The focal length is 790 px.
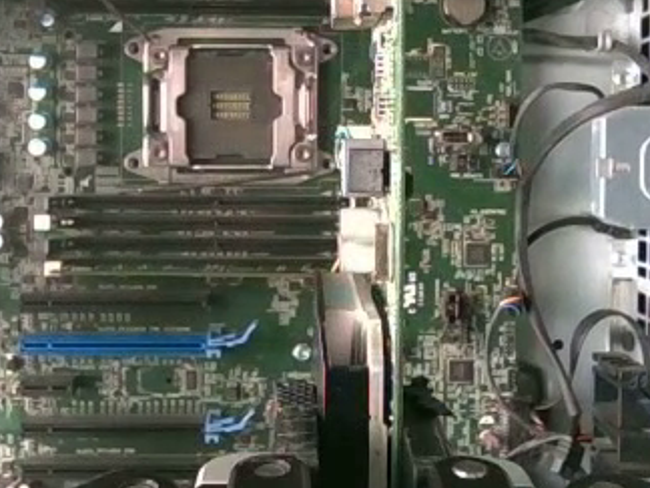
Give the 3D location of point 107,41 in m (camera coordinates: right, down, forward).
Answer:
(-0.106, -0.099, 0.376)

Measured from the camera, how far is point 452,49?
1.257ft

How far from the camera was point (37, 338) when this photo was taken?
0.387 metres

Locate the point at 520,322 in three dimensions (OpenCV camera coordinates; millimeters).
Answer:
(99, 39, 406)

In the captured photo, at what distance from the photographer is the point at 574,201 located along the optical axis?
404 mm

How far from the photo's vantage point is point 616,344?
417 millimetres

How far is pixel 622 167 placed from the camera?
31.1cm

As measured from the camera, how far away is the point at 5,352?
1.286 ft

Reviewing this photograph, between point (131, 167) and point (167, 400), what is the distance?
11.6cm

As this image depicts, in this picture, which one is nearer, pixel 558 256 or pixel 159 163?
pixel 159 163

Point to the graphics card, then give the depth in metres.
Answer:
(350, 420), 0.129 metres

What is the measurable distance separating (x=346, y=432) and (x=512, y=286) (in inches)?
11.16

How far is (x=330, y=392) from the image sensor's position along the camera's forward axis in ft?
0.424

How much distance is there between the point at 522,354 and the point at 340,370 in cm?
29.9

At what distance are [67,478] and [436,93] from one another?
0.859ft

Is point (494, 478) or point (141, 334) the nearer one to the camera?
point (494, 478)

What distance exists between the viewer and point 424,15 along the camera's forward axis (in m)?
0.381
